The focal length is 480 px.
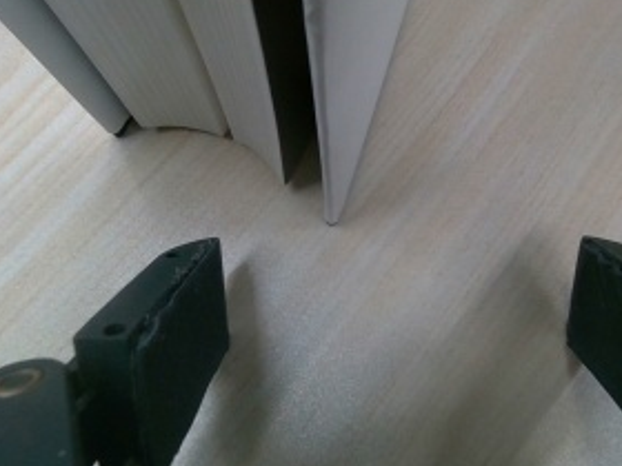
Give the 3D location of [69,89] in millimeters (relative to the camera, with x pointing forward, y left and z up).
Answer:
(106, 51, 30)

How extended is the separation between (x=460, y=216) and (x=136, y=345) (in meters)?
0.077

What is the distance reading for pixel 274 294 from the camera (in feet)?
0.360

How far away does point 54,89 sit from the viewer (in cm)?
13.2

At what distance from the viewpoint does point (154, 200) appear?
11.9 centimetres

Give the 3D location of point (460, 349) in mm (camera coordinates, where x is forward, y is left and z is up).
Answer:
(102, -33, -25)

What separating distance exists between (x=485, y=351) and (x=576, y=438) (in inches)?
0.97

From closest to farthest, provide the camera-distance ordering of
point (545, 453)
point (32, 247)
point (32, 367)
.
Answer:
1. point (32, 367)
2. point (545, 453)
3. point (32, 247)

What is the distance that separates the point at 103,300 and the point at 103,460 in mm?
54

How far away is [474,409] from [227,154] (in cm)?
8.2

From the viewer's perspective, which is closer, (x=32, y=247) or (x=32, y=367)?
(x=32, y=367)

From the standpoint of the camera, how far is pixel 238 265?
11.3cm

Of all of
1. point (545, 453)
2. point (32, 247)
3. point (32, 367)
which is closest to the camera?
point (32, 367)

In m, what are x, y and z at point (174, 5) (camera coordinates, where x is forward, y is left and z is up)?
(0.072, 0.020, 0.033)

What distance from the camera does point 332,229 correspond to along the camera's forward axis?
11.3cm

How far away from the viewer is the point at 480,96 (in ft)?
0.400

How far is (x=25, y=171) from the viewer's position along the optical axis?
125 mm

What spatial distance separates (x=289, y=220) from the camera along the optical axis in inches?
4.53

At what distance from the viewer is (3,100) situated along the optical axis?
0.132 meters

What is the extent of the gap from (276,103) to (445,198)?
0.171 feet

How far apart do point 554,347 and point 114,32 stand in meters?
0.104

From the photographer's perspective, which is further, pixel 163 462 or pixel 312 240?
pixel 312 240

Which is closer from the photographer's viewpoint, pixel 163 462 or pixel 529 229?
pixel 163 462
